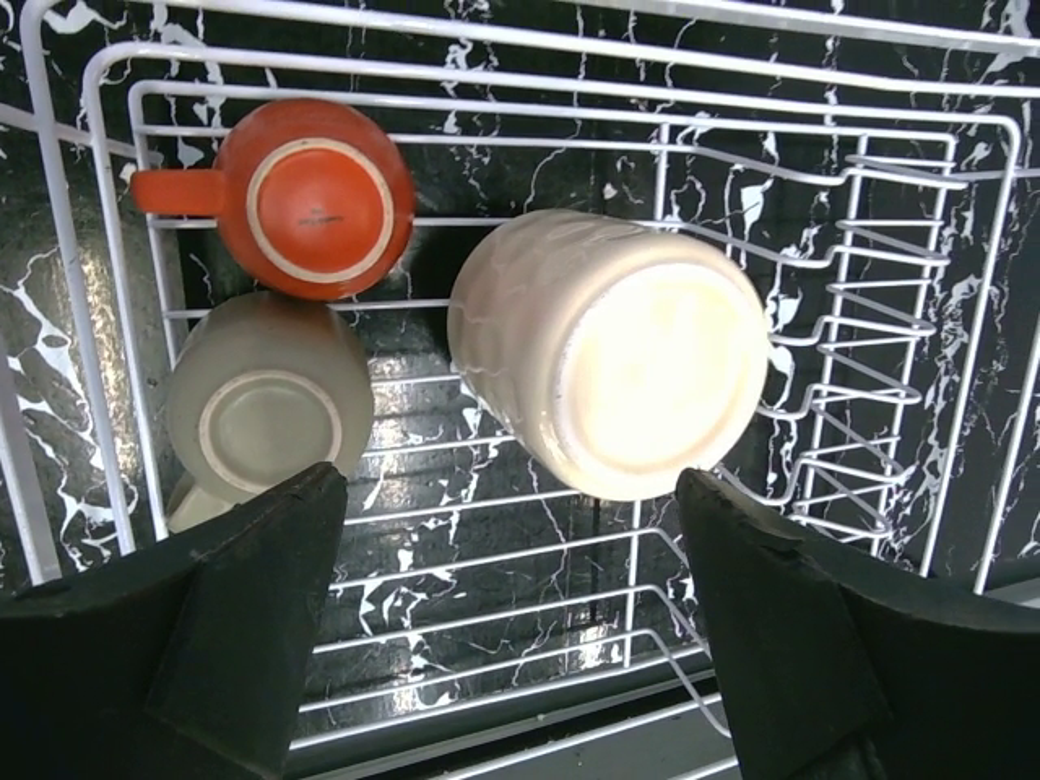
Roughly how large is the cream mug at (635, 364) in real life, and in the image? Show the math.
Actual size ≈ 11.1 cm
Endpoints: (448, 317), (758, 396)
Size in the image = sqrt((758 - 448)^2 + (396 - 317)^2) = 320 px
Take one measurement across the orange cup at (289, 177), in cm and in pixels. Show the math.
Actual size ≈ 5.2 cm
Endpoints: (239, 261), (335, 104)
Size in the image = sqrt((335 - 239)^2 + (261 - 104)^2) = 184 px
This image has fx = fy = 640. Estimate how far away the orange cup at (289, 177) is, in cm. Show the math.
Depth = focal length * actual size / size in the image = 640 * 5.2 / 184 = 18.1 cm
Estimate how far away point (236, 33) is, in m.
0.220
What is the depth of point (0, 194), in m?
0.209
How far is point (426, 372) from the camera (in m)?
0.277
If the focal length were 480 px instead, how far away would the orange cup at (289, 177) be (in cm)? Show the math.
Depth = focal length * actual size / size in the image = 480 * 5.2 / 184 = 13.6 cm
